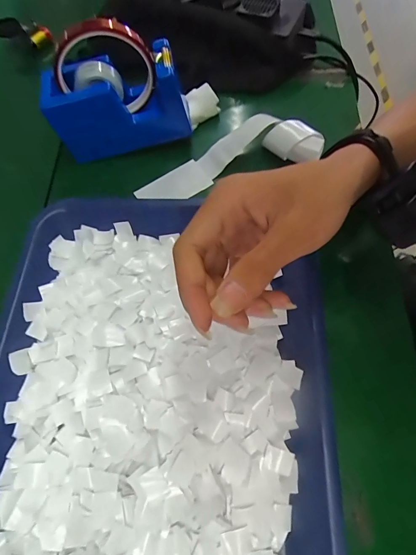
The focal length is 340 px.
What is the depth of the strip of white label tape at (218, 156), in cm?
35.6
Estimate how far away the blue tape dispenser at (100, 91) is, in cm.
32.1
